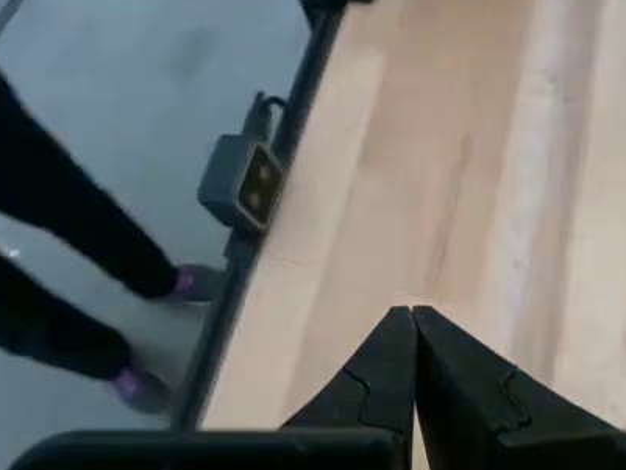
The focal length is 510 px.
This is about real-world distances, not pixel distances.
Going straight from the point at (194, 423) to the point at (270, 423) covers 4.6 cm.
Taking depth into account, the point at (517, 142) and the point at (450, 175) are 4.8 cm apart.
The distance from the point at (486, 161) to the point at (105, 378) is 105.1 cm.
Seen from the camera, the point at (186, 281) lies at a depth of 126.5 cm.
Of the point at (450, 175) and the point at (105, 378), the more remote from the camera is the point at (105, 378).
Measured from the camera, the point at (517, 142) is 31.0 cm away.
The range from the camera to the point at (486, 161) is 31.1 cm.
